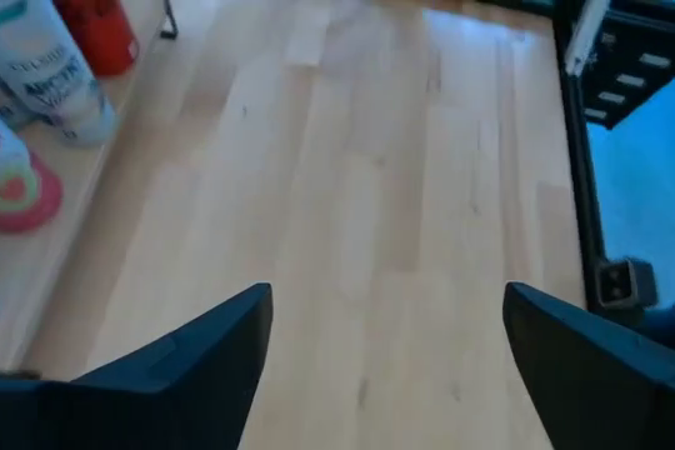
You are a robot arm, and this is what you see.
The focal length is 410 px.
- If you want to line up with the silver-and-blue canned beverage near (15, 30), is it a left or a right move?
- left
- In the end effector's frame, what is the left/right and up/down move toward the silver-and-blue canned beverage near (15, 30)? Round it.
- left 22 centimetres / up 9 centimetres
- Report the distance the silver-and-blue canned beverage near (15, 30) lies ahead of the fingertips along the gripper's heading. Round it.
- about 19 centimetres
